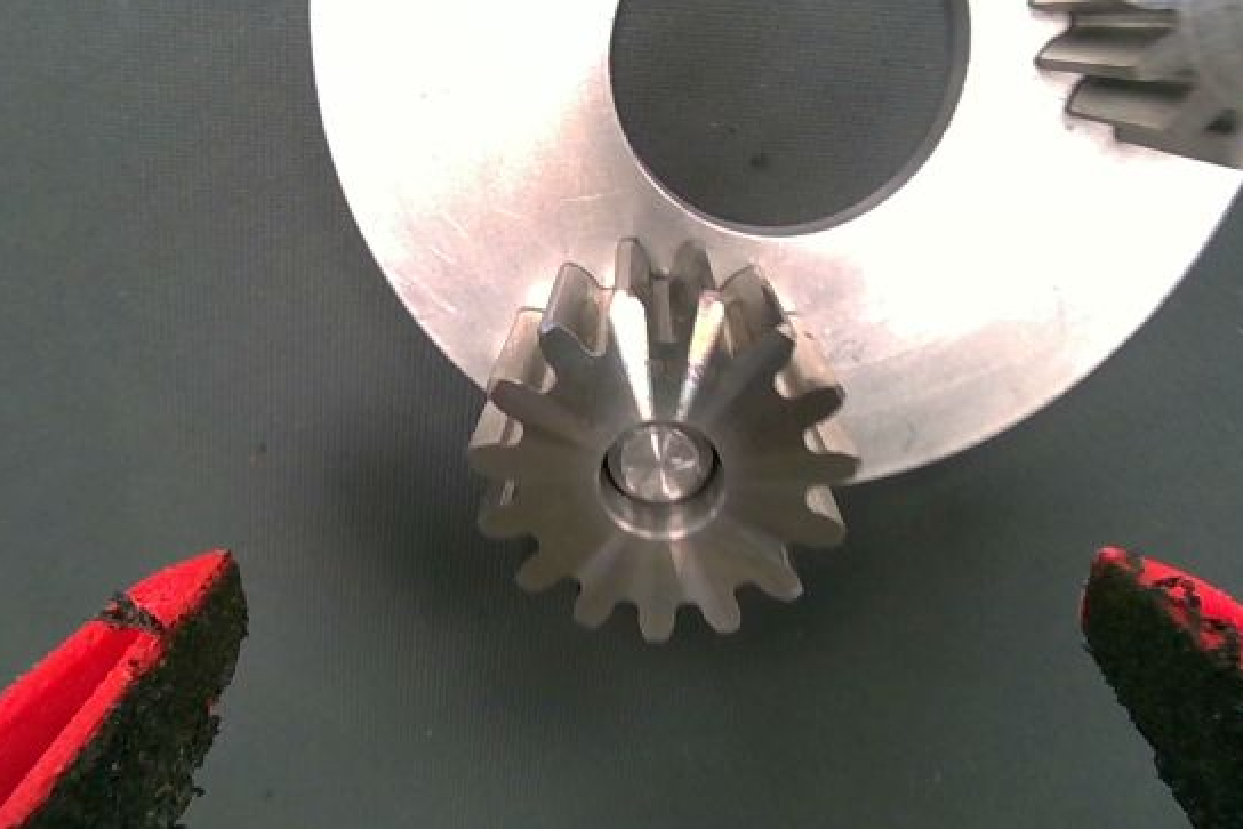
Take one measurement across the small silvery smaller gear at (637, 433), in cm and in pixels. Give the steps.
True size ≈ 4.6 cm
Opposite edges: (489, 388), (829, 493)
Apparent size = √((829 - 489)² + (493 - 388)²) = 356 px
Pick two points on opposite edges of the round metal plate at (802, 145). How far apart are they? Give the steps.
True size ≈ 11.2 cm
Opposite edges: (332, 145), (1120, 145)
Apparent size = 1120 - 332 = 788 px
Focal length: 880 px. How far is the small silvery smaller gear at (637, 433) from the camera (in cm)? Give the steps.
Distance = focal length · true size / apparent size = 880 · 4.6 / 356 = 11.4 cm
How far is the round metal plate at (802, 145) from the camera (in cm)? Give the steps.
Distance = focal length · true size / apparent size = 880 · 11.2 / 788 = 12.5 cm
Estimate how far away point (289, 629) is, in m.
0.167
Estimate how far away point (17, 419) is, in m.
0.155
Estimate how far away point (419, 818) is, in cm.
18.1
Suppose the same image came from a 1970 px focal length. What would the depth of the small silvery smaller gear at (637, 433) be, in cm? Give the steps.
Distance = focal length · true size / apparent size = 1970 · 4.6 / 356 = 25.5 cm
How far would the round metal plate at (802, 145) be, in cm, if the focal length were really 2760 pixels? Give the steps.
Distance = focal length · true size / apparent size = 2760 · 11.2 / 788 = 39.2 cm
